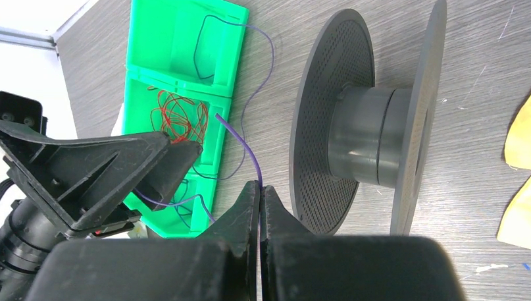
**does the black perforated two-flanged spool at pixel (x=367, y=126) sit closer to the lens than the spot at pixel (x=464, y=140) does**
Yes

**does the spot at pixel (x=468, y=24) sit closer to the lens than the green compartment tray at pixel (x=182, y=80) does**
Yes

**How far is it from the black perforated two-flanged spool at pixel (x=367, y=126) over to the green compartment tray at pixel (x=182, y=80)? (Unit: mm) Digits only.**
272

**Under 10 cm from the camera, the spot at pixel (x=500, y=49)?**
No

